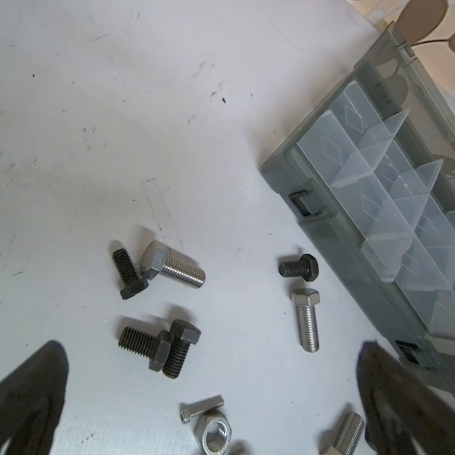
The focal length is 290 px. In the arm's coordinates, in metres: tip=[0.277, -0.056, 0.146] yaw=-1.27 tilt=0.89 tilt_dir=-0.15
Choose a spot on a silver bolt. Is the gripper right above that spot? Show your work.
Silver bolt: pixel (306, 297)
Going straight down, the gripper lands at: (119, 324)
Offset right in the picture ≈ 0.161 m
Offset up in the picture ≈ 0.015 m
Picture right, in the arm's axes = (cos(yaw), sin(yaw)) = (cos(-1.27), sin(-1.27)) = (0.296, -0.955)
Picture up, in the arm's axes = (-sin(yaw), cos(yaw)) = (0.955, 0.296)
Move = offset right × picture right + offset up × picture up = 0.161 × (0.296, -0.955) + 0.015 × (0.955, 0.296) = (0.062, -0.149) m
Target = tip + move = (0.277, -0.056) + (0.062, -0.149) = (0.339, -0.205) m
Distance to move = √(0.062² + (-0.149)²) = 0.161 m
Lined up (within 0.02 m)? 0.161 ≥ 0.02, so no
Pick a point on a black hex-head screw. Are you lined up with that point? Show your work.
Black hex-head screw: pixel (137, 341)
Going straight down, the gripper lands at: (119, 324)
Offset right in the picture ≈ 0.011 m
Offset up in the picture ≈ -0.010 m
Picture right, in the arm's axes = (cos(yaw), sin(yaw)) = (cos(-1.27), sin(-1.27)) = (0.296, -0.955)
Picture up, in the arm's axes = (-sin(yaw), cos(yaw)) = (0.955, 0.296)
Move = offset right × picture right + offset up × picture up = 0.011 × (0.296, -0.955) + (-0.010) × (0.955, 0.296) = (-0.006, -0.013) m
Target = tip + move = (0.277, -0.056) + (-0.006, -0.013) = (0.271, -0.069) m
Distance to move = √((-0.006)² + (-0.013)²) = 0.014 m
Lined up (within 0.02 m)? 0.014 < 0.02, so yes
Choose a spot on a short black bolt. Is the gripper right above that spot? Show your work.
Short black bolt: pixel (303, 268)
Going straight down, the gripper lands at: (119, 324)
Offset right in the picture ≈ 0.161 m
Offset up in the picture ≈ 0.039 m
Picture right, in the arm's axes = (cos(yaw), sin(yaw)) = (cos(-1.27), sin(-1.27)) = (0.296, -0.955)
Picture up, in the arm's axes = (-sin(yaw), cos(yaw)) = (0.955, 0.296)
Move = offset right × picture right + offset up × picture up = 0.161 × (0.296, -0.955) + 0.039 × (0.955, 0.296) = (0.085, -0.142) m
Target = tip + move = (0.277, -0.056) + (0.085, -0.142) = (0.362, -0.198) m
Distance to move = √(0.085² + (-0.142)²) = 0.165 m
Lined up (within 0.02 m)? 0.165 ≥ 0.02, so no
